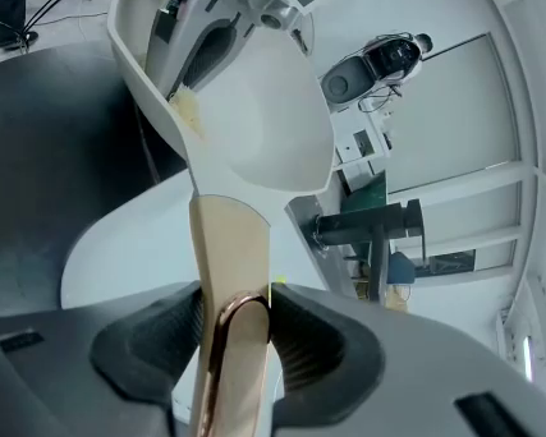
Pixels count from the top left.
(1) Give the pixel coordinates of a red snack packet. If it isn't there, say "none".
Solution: none
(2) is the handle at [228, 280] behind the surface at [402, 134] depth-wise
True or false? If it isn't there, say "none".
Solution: false
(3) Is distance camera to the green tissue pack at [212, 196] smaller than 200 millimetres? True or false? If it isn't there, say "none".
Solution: none
